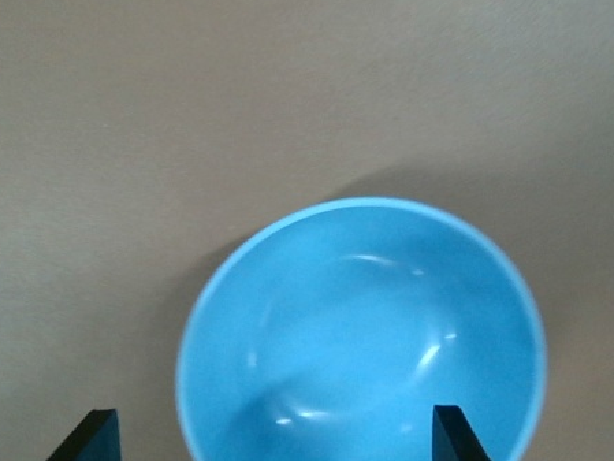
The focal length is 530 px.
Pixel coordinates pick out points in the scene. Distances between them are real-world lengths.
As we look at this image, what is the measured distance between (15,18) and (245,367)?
172mm

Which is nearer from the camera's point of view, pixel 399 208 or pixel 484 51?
pixel 399 208

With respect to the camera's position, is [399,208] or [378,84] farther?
[378,84]

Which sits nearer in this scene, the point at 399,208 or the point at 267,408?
the point at 399,208

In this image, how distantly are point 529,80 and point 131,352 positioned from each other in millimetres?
216

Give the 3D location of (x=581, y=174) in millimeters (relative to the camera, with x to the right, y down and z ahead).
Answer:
(128, -26, 243)

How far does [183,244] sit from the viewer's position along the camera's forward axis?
0.761 feet

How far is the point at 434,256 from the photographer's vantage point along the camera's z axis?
0.699 feet

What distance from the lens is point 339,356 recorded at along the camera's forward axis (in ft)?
0.758

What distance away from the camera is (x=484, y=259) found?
0.634 feet

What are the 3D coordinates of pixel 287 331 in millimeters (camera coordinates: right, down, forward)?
(-8, 42, 224)

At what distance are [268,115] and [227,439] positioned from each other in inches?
5.20

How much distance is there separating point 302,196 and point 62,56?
117 millimetres

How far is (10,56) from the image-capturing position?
0.218 m

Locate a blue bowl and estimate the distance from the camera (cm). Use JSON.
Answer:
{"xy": [363, 370], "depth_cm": 23.3}

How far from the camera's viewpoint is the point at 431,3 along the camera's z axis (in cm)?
22.9

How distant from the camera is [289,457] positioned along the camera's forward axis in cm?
21.8

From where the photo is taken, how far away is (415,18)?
0.229 m
